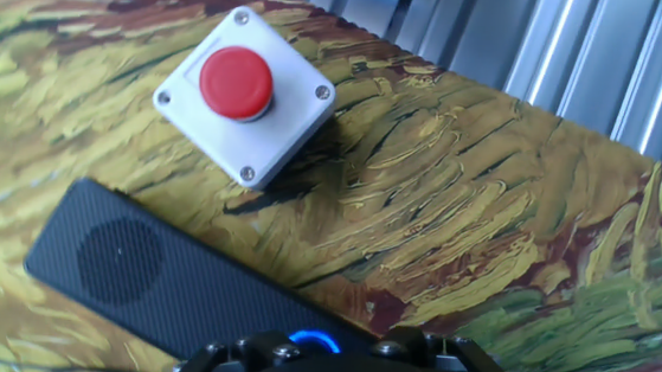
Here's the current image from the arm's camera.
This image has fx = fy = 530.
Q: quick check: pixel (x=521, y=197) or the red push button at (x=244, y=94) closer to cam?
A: the red push button at (x=244, y=94)
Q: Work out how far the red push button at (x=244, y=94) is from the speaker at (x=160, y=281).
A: 11.1 cm
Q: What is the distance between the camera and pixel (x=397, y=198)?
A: 34.0 cm
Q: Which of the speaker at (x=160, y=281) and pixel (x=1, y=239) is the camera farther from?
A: pixel (x=1, y=239)
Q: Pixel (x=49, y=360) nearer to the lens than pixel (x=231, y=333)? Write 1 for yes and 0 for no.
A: 0
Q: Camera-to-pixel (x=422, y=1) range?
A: 35.0 cm
